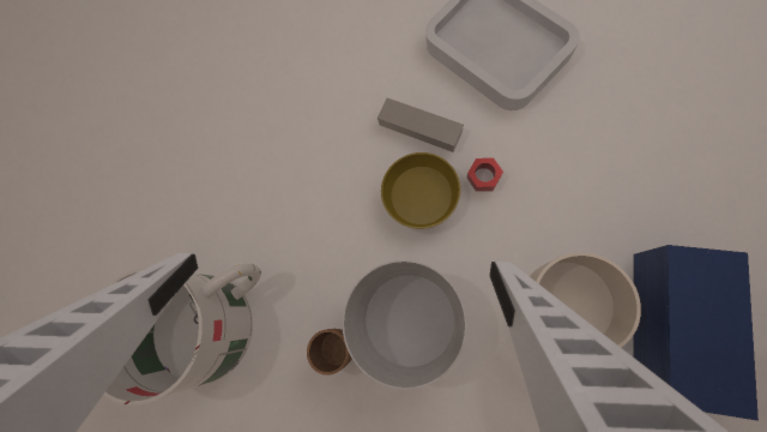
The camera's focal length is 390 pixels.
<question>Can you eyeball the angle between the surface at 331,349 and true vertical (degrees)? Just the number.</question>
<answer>90</answer>
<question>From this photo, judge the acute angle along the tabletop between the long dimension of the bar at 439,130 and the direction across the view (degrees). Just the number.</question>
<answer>25</answer>
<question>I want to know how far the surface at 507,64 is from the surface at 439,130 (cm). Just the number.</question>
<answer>9.0</answer>
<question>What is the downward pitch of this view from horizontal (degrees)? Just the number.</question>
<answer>75</answer>
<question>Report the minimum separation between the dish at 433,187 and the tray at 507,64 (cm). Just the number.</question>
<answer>7.6</answer>
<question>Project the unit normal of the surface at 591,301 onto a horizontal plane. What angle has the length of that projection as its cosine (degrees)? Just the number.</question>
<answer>90</answer>
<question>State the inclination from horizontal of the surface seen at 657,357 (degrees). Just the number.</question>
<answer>90</answer>
